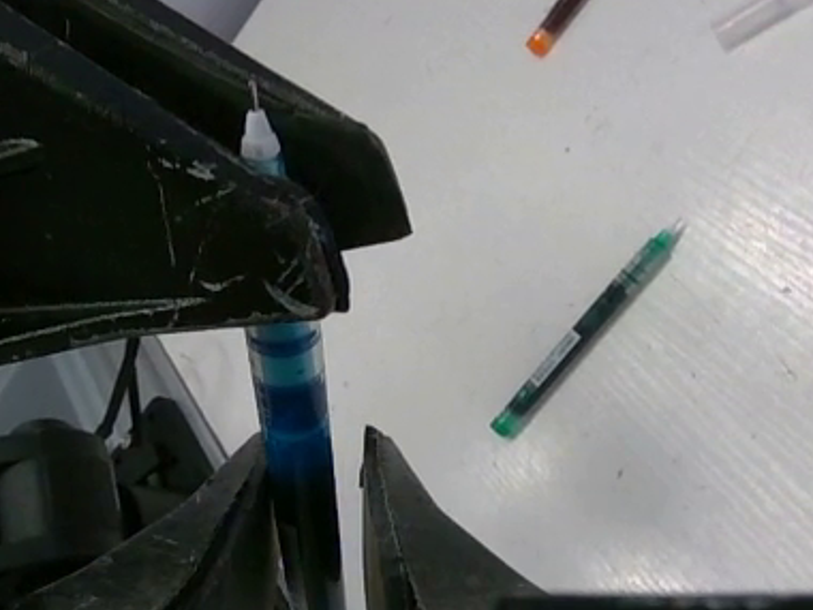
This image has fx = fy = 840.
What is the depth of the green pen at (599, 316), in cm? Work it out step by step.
True size: about 12.2 cm
Opposite edges: (500, 432), (681, 222)
Size in pixels = sqrt((681 - 500)^2 + (432 - 222)^2) = 277 px
Distance = focal length * true size / size in pixels = 840 * 12.2 / 277 = 37.0 cm
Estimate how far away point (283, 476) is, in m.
0.12
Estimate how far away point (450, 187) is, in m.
0.45
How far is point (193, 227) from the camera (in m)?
0.09
